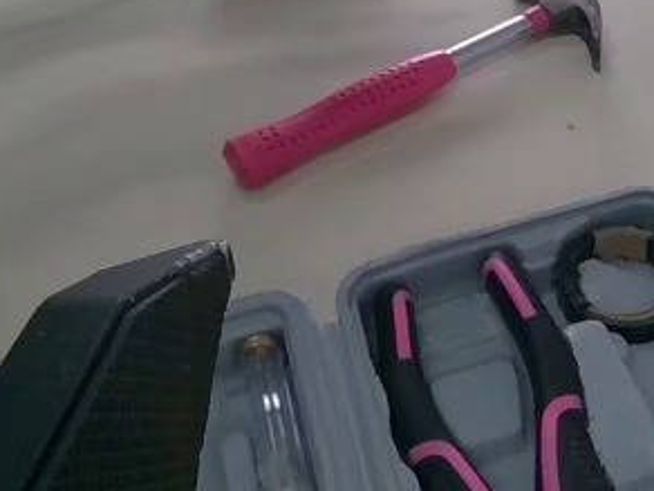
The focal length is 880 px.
<question>At what distance from the camera does the spot at pixel x=274, y=1 appear?
A: 1.304 meters B: 0.430 meters C: 0.749 meters</question>
<answer>B</answer>
<question>At what distance from the camera does the spot at pixel x=549, y=241 appear?
A: 0.142 meters B: 0.036 meters C: 0.072 meters D: 0.279 meters</question>
<answer>D</answer>
<question>At what distance from the camera does the spot at pixel x=48, y=164 appear?
A: 0.374 meters B: 0.176 meters</question>
<answer>A</answer>
<question>At what distance from the camera does the spot at pixel x=628, y=438 appear?
A: 0.347 meters B: 0.232 meters</question>
<answer>B</answer>
<question>At what distance from the camera does the spot at pixel x=399, y=133 appear?
A: 0.350 meters B: 0.163 meters</question>
<answer>A</answer>
<question>At what distance from the camera does the spot at pixel x=321, y=442 appear?
A: 0.408 meters B: 0.244 meters C: 0.088 meters D: 0.147 meters</question>
<answer>B</answer>
<question>Need depth of the spot at pixel x=410, y=216 from the camera.
A: 0.149 meters B: 0.673 meters C: 0.317 meters D: 1.428 meters</question>
<answer>C</answer>
<question>Taking depth into account, what's the distance between the spot at pixel x=410, y=216 and the spot at pixel x=321, y=442?
A: 0.047 meters B: 0.102 meters C: 0.022 meters D: 0.220 meters</question>
<answer>B</answer>
